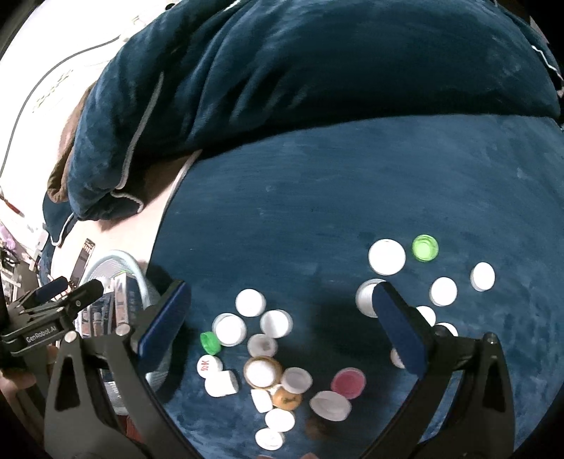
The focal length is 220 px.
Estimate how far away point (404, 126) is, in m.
0.29
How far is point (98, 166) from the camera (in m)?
0.25
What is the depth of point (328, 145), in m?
0.32
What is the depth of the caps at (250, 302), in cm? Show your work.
Physical span ≈ 3.2 cm
Endpoints: (250, 288), (250, 317)
Apparent span = 317 - 288 = 29 px
Distance from the camera = focal length * physical span / apparent span = 220 * 3.2 / 29 = 24.3 cm
